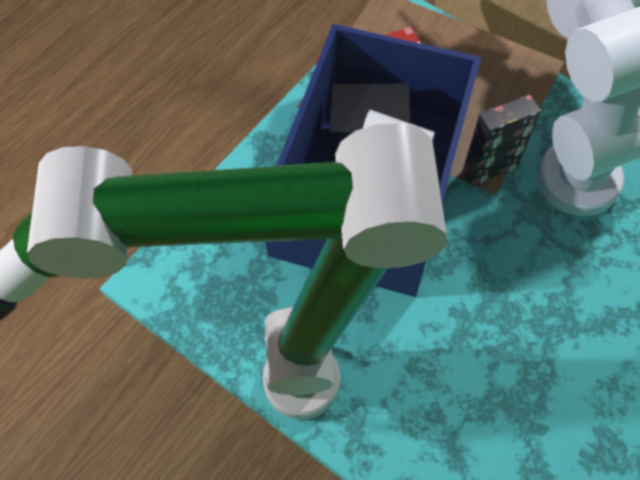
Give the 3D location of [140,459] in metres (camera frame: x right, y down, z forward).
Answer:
(-0.456, 0.558, 1.886)

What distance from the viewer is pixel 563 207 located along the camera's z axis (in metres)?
1.29

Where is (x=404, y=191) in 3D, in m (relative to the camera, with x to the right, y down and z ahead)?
(0.070, -0.040, 0.615)

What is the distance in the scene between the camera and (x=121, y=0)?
2.60 m

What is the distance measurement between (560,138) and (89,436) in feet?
4.54

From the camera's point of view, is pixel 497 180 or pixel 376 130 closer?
pixel 376 130

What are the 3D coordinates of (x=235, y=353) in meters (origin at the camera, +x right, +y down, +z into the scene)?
(-0.135, 0.182, 1.188)

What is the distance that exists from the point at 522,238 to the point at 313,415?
0.47 meters

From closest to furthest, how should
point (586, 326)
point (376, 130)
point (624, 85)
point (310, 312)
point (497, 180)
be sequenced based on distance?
point (376, 130)
point (310, 312)
point (624, 85)
point (586, 326)
point (497, 180)

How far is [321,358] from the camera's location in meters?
0.97

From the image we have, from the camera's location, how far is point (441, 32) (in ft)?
4.88

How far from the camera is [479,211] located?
1.30 meters

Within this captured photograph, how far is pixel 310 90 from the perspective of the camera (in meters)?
1.21

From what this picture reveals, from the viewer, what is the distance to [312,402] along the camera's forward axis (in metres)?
1.12

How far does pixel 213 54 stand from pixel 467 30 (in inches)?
47.53

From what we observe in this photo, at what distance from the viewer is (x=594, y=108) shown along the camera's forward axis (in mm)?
1127

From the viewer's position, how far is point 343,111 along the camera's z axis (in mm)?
1257

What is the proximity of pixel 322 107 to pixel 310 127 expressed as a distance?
3.03 inches

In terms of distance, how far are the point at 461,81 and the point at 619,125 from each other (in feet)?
0.93

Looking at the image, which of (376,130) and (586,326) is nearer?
(376,130)

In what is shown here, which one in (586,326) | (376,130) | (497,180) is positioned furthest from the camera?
(497,180)

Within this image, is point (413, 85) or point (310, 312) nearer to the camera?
point (310, 312)

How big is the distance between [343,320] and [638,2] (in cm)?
77.5
